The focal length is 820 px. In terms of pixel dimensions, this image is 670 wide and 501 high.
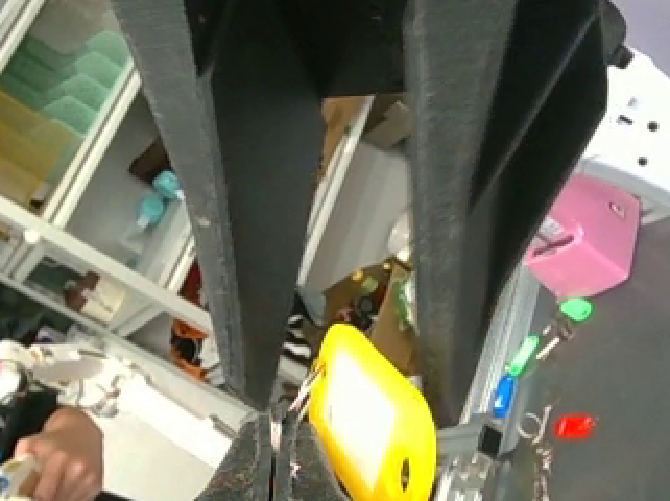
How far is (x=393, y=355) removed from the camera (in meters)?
2.194

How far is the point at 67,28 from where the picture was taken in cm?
222.1

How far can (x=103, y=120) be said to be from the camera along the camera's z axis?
6.719 ft

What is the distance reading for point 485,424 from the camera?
2.796ft

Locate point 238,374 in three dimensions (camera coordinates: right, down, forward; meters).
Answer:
(-0.018, 0.023, 0.152)

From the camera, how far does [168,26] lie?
0.447ft

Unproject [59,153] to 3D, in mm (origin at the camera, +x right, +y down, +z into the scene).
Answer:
(-668, -233, 1997)

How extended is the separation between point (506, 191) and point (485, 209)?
0.061 feet

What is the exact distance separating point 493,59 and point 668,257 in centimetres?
73.6

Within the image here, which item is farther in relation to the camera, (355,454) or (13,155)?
(13,155)

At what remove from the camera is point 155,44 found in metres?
0.138

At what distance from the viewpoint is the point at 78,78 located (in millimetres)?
2120

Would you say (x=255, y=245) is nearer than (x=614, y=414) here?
Yes

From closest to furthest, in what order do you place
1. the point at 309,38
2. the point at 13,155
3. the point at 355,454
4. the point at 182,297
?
the point at 355,454 → the point at 309,38 → the point at 13,155 → the point at 182,297

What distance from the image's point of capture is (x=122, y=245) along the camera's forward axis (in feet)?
7.703

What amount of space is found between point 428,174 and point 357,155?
2820 millimetres

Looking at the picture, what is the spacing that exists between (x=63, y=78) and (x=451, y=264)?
6.995 ft

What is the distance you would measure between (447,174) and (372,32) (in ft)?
0.191

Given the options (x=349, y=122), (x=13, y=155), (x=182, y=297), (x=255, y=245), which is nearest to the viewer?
(x=255, y=245)

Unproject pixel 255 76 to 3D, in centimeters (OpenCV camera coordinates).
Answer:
(-1.5, -3.2, 15.3)

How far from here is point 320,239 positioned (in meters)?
2.567

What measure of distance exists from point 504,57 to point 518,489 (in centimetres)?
71.3

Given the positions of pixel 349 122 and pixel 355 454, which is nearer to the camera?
pixel 355 454
